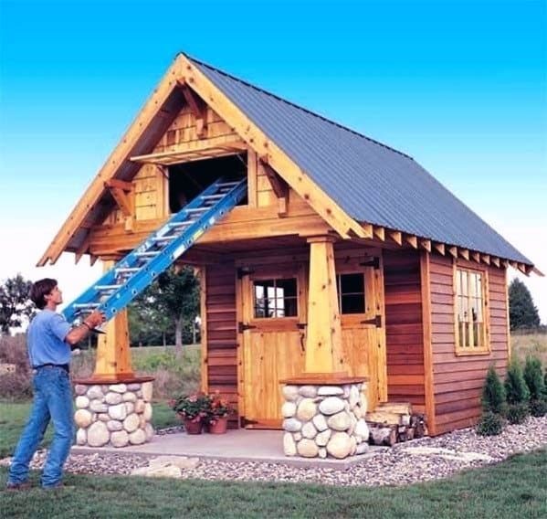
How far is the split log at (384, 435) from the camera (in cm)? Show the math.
Edge pixels: (369, 436), (397, 436)
Actual size ≈ 33.1 cm
Size in pixels = 397 - 369 = 28 px
Focal length ≈ 890 px
Depth = focal length · actual size / size in pixels = 890 · 33.1 / 28 = 1052.1 cm
